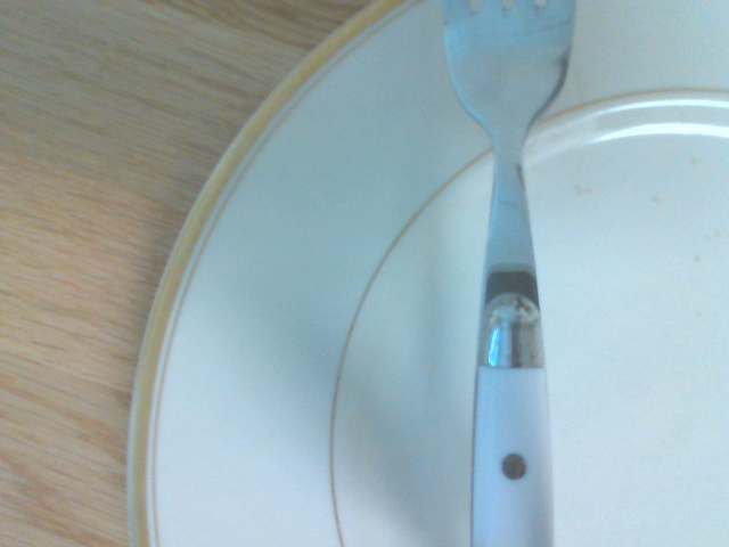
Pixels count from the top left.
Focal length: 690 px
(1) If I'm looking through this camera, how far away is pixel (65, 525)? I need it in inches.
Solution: 7.1
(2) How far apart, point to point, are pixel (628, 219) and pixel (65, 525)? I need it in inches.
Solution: 6.5
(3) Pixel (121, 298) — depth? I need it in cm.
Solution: 18.5
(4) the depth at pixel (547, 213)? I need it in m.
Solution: 0.177
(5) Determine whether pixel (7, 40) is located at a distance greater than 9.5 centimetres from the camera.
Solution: Yes.
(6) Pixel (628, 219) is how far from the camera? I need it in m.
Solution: 0.176
